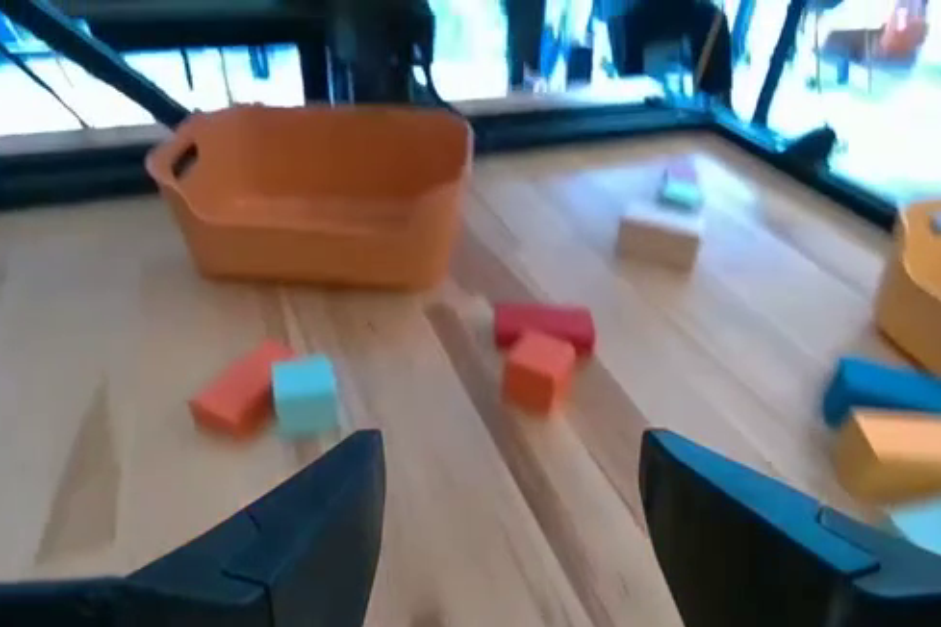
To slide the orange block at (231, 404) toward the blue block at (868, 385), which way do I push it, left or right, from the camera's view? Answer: Right.
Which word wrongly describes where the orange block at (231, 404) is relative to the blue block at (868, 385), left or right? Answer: Right.
